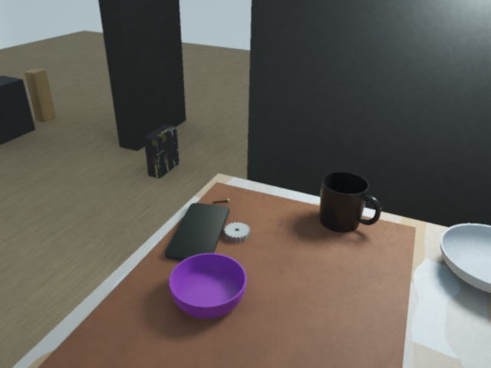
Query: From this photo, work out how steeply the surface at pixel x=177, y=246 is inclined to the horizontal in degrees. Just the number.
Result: 0
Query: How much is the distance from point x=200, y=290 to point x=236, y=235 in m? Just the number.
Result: 0.128
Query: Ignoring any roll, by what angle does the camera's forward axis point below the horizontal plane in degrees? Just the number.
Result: 30
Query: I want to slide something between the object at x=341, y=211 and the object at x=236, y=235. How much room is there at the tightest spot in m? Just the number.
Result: 0.129
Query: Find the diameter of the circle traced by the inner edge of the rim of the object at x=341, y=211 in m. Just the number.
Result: 0.075
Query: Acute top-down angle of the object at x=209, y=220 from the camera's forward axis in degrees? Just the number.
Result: 9
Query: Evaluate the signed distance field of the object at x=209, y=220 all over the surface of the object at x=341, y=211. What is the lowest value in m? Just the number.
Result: 0.162
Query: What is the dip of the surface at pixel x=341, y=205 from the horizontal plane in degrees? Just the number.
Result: 89
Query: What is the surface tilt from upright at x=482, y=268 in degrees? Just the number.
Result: 90
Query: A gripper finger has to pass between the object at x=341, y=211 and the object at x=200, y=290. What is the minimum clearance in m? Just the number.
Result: 0.196
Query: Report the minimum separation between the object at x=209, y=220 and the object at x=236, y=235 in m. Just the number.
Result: 0.005
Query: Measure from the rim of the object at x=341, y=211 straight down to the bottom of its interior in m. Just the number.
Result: 0.075
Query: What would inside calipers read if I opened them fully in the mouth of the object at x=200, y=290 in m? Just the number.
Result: 0.101
